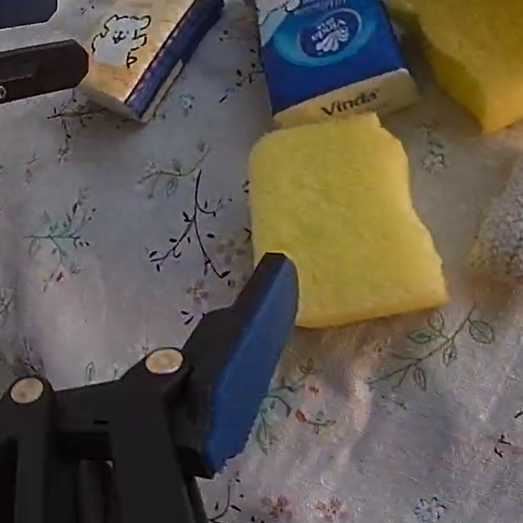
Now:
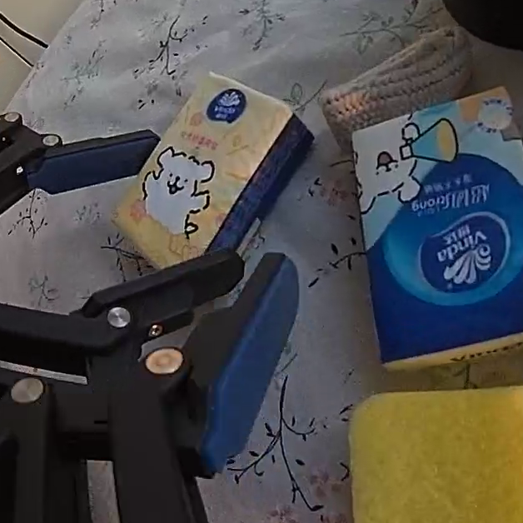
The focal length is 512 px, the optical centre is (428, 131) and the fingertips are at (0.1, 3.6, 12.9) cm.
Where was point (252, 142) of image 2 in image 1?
out of view
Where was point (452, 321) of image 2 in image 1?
[322, 75]
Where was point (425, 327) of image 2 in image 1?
[302, 82]
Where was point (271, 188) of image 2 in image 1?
[193, 35]
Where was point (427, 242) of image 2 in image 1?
[304, 31]
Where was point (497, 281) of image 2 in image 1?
[353, 45]
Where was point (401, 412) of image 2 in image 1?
[286, 141]
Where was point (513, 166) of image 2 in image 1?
out of view
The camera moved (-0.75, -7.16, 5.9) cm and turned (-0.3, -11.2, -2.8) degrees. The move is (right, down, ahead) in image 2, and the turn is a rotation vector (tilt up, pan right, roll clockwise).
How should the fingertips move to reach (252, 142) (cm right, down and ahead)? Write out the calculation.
In image 1: out of view, so can't triangulate
Depth: about 17.1 cm
Right of the camera: about -6.1 cm
Down from the camera: about 0.4 cm
Offset = (right, down, depth) - fingertips = (-6.1, 0.4, 17.1) - (0.1, 3.6, 12.9) = (-6.2, -3.2, 4.2) cm
Would the fingertips close on that exact spot? no
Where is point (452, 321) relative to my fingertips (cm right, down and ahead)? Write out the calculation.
In image 1: (322, 75)
Lens distortion: small
Corrected for the turn = (322, 75) rotated by (0.3, 11.2, 2.8) degrees = (426, 71)
Disparity in y = 71 - 321 = -250 px
Pixels from centre = 71 - 131 = -60 px
Depth = (focal length * move down - pixels from centre * move ahead) / disparity = (512 * (-7.16) - (-60) * 5.9) / (-250) = (-3665.92 - (-354)) / (-250) = -3311.92 / (-250) = 13.2 cm
Right of the camera: about 0.7 cm
Down from the camera: about 5.2 cm
Offset = (right, down, depth) - fingertips = (0.7, 5.2, 13.2) - (0.1, 3.6, 12.9) = (0.6, 1.6, 0.3) cm
Would the fingertips close on that exact spot? maybe
